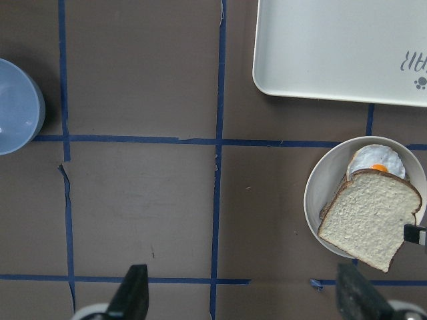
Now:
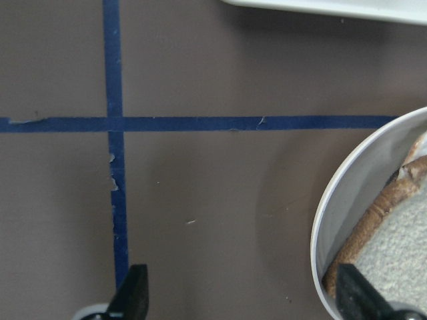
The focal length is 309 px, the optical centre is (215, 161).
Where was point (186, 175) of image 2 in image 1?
[247, 165]
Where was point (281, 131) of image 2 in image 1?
[290, 147]
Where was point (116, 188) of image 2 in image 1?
[217, 169]
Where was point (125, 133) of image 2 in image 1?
[222, 145]
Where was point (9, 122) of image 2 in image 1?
[178, 139]
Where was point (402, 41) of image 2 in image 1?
[348, 107]
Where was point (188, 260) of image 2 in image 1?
[245, 206]
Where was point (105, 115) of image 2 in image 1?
[215, 138]
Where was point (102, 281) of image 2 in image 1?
[207, 212]
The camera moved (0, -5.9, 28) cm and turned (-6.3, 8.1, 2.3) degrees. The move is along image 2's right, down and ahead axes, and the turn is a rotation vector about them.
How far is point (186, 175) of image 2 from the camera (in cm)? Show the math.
In image 1: (247, 165)
Lens distortion: small
Without the rotation = (247, 165) rotated by (6.3, -8.1, -2.3) degrees = (203, 131)
Shift in y = 131 - 175 = -44 px
Pixels from centre = 131 - 161 = -30 px
Depth = (focal length * move down - pixels from centre * move ahead) / shift = (309 * (-5.9) - (-30) * 28) / (-44) = (-1823.1 - (-840)) / (-44) = -983.1 / (-44) = 22.3 cm
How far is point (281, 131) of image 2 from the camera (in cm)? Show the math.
In image 1: (290, 147)
Lens distortion: small
Without the rotation = (290, 147) rotated by (6.3, -8.1, -2.3) degrees = (244, 111)
Shift in x = 244 - 281 = -37 px
Pixels from centre = 244 - 215 = 29 px
Depth = (focal length * move right - pixels from centre * move ahead) / shift = (309 * 0 - 29 * 28) / (-37) = (0 - 812) / (-37) = -812 / (-37) = 21.9 cm
